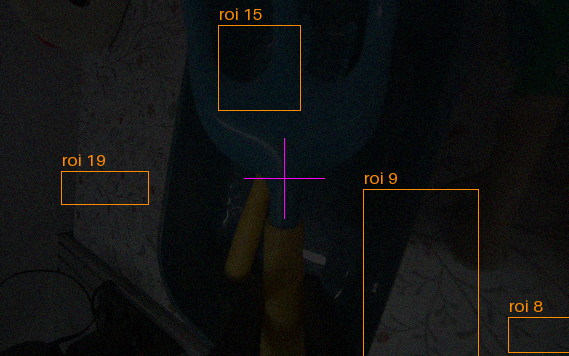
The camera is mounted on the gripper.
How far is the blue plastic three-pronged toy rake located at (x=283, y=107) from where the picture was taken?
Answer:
Somewhere near 69 mm.
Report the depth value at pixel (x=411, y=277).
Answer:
Approximately 143 mm.
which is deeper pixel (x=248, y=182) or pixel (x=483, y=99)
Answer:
Pixel (x=248, y=182) is further.
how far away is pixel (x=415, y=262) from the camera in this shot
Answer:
Roughly 142 mm from the viewpoint.
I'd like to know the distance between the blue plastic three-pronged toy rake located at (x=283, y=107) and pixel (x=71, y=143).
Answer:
Estimated: 591 mm.
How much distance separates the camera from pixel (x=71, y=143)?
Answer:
Somewhere near 436 mm.
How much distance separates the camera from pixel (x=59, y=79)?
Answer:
Somewhere near 401 mm.
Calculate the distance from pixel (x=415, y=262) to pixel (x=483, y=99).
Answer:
Roughly 108 mm.
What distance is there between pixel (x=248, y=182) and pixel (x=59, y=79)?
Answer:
Best guess: 499 mm.
